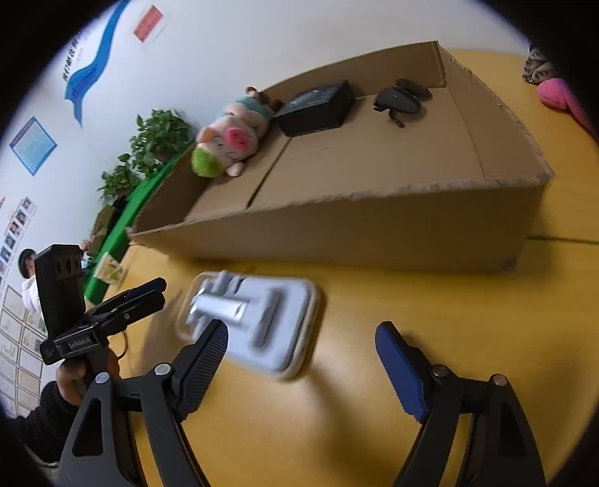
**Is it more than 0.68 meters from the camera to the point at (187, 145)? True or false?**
True.

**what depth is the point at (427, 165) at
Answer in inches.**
Roughly 7 inches.

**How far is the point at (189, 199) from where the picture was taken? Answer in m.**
Roughly 0.37 meters.

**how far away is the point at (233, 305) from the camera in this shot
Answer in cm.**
Roughly 17 centimeters.

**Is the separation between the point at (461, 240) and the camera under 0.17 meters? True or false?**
True.

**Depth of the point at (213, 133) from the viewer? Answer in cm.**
Roughly 30 centimeters.

